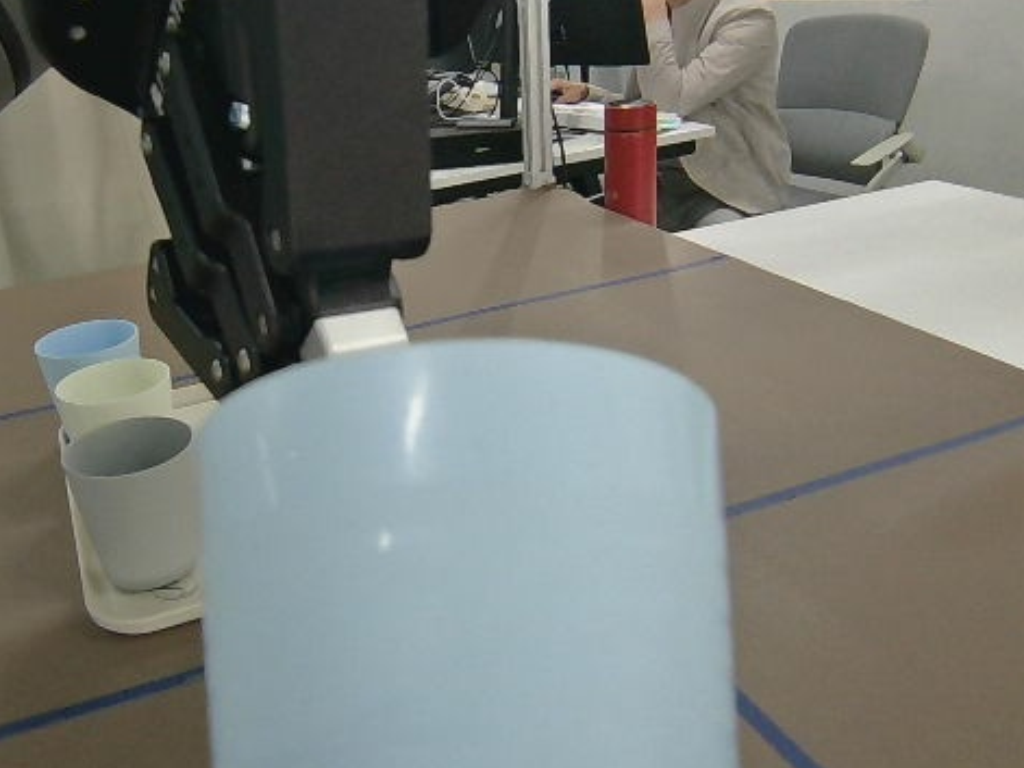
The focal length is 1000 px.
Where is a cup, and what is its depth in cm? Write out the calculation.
Position in the image: (140, 521)
Edge pixels: (120, 423), (164, 585)
Apparent span = sqrt((164 - 120)^2 + (585 - 423)^2) = 168 px
Physical span ≈ 9.9 cm
Depth = focal length * physical span / apparent span = 1000 * 9.9 / 168 = 58.9 cm
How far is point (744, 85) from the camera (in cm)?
237.0
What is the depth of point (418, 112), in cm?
17.7
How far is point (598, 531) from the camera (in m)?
0.125
